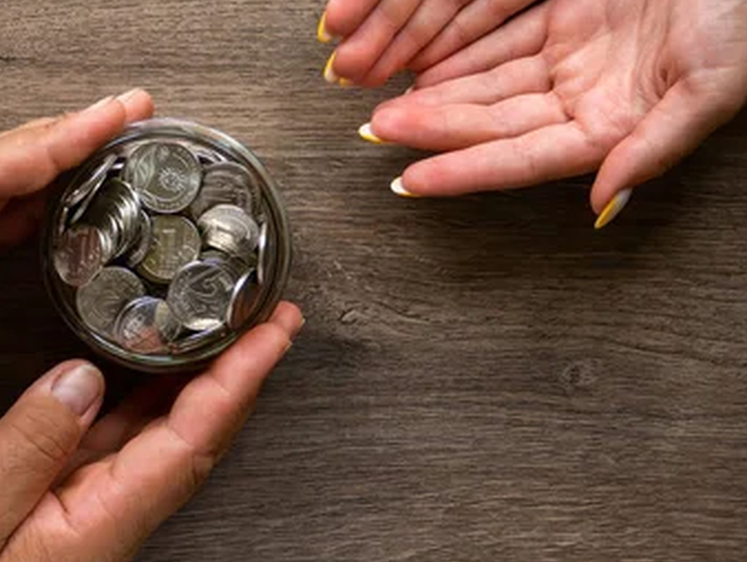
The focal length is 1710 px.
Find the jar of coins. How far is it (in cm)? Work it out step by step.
Pixel: (166, 246)
Edge pixels: (78, 335), (255, 155)
Size in pixels = √((255 − 78)² + (335 − 155)²) = 252 px
Physical size ≈ 8.6 cm
Depth = focal length × physical size / size in pixels = 1710 × 8.6 / 252 = 58.4 cm
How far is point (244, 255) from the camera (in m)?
0.587
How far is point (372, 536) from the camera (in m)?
0.635
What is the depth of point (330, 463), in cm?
63.3
